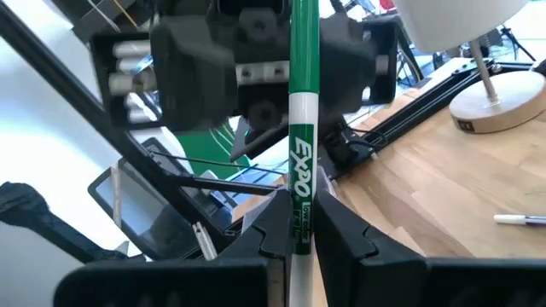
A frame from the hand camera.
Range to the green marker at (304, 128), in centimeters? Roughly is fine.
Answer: 9 centimeters
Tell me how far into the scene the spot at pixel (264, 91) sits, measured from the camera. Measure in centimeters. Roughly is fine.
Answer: 18 centimeters
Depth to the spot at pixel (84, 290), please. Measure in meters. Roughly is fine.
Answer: 0.04 meters
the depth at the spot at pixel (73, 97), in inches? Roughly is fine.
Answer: 21 inches
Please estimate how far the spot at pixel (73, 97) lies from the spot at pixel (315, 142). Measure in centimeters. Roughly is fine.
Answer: 60 centimeters
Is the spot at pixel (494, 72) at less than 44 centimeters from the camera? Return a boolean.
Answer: False
